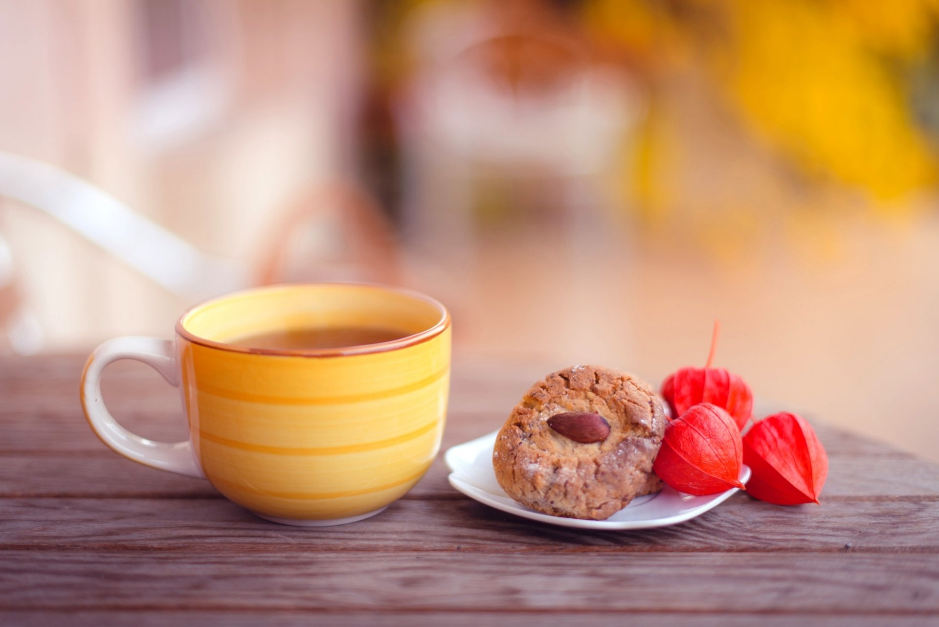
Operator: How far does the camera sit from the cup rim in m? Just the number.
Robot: 0.387
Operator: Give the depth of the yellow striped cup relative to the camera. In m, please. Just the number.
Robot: 0.389
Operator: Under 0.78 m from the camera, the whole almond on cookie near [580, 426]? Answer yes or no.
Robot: Yes
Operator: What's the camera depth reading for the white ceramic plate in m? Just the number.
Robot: 0.406
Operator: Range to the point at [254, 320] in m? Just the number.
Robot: 0.457
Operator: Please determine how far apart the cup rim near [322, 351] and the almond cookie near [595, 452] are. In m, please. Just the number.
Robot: 0.103
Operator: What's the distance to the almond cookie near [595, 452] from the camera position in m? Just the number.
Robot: 0.404
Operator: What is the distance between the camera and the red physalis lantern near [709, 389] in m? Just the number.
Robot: 0.441
